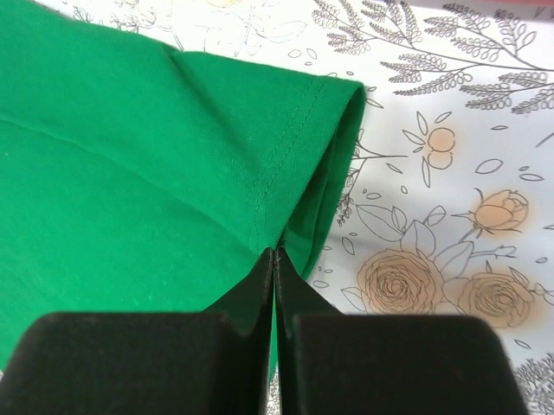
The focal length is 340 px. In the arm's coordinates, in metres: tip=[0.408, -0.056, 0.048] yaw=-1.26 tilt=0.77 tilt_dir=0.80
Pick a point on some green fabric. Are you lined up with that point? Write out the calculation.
Green fabric: at (158, 163)
Going straight down, the gripper lands at: (298, 238)
Error right in the picture: about -0.093 m
Error up in the picture: about 0.035 m
Picture right, in the arm's axes = (cos(yaw), sin(yaw)) = (cos(-1.26), sin(-1.26)) = (0.306, -0.952)
Picture up, in the arm's axes = (-sin(yaw), cos(yaw)) = (0.952, 0.306)
Move = error right * picture right + error up * picture up = -0.093 * (0.306, -0.952) + 0.035 * (0.952, 0.306) = (0.005, 0.099) m
New position = tip + move = (0.408, -0.056) + (0.005, 0.099) = (0.413, 0.043) m
Length of the move = sqrt(0.005^2 + 0.099^2) = 0.099 m
Lined up (within 0.02 m)? 0.099 >= 0.02, so no
